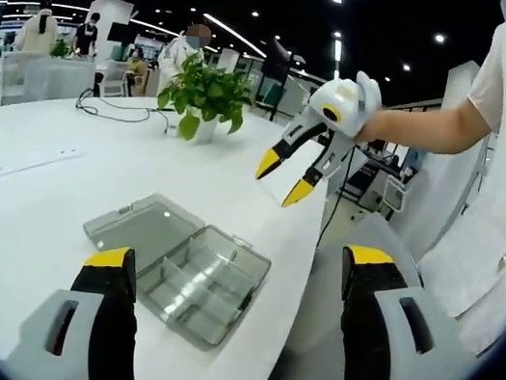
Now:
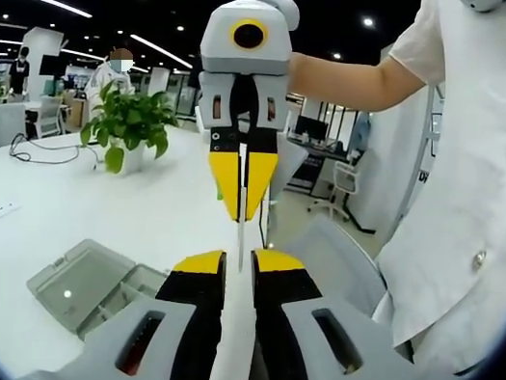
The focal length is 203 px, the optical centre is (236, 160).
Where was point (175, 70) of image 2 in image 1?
[245, 54]
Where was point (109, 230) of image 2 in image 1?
[177, 190]
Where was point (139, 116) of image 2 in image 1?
[221, 90]
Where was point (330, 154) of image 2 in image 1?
[384, 167]
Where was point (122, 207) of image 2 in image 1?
[192, 172]
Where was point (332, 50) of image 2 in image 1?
[402, 61]
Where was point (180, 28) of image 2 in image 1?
[255, 14]
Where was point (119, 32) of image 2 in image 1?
[193, 9]
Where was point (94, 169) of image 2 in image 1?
[165, 132]
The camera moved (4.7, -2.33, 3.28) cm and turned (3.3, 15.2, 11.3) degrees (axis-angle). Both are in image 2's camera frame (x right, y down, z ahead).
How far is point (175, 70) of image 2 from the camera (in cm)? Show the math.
Same point in image 1: (245, 54)
Lens distortion: too large to triangulate
Depth by eye ≈ 474.3 cm
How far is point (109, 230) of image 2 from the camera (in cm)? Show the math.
Same point in image 1: (177, 190)
Lens distortion: too large to triangulate
Depth by eye ≈ 34.8 cm
